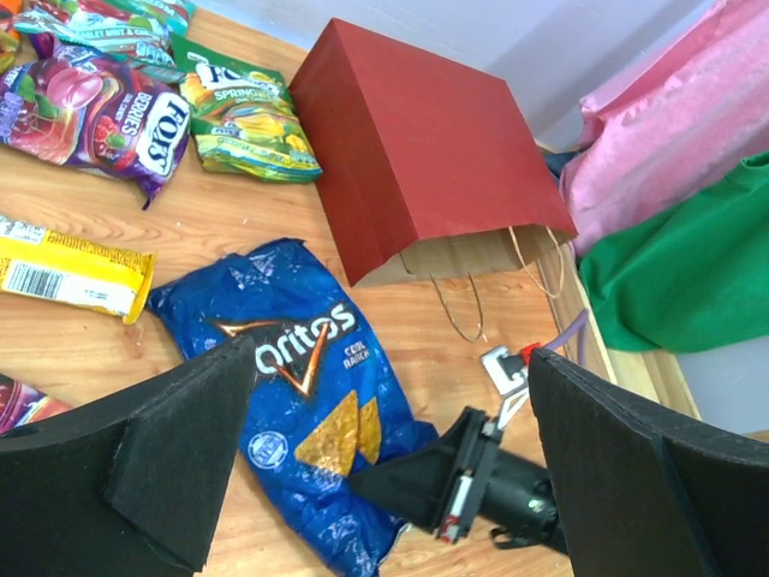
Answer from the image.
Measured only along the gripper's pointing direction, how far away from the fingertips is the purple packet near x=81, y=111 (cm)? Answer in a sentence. In the pointing direction, the distance still to close between the jaws and the purple packet near x=81, y=111 is 26.3 cm.
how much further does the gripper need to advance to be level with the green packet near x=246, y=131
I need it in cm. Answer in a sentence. Projected onto the approach axis, the distance from the fingertips to the green packet near x=246, y=131 comes to 34.4 cm.
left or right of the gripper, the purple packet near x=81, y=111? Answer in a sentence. To center on the purple packet near x=81, y=111, the arm must translate left.
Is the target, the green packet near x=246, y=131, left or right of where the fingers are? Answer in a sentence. From the hand's current position, the green packet near x=246, y=131 is to the left.
